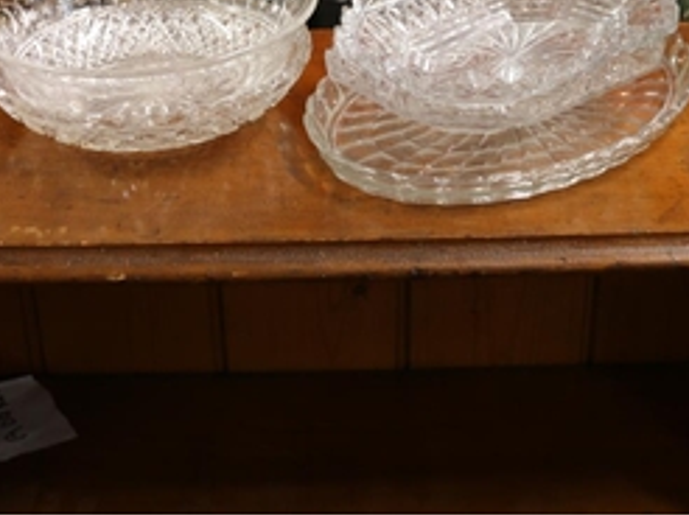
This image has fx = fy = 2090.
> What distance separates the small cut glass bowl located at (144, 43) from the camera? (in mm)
About 1737 mm from the camera.
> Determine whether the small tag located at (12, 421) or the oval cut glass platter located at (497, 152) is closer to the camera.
I'd say the oval cut glass platter.
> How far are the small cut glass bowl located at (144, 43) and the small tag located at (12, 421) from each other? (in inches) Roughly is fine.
Somewhere around 16 in.
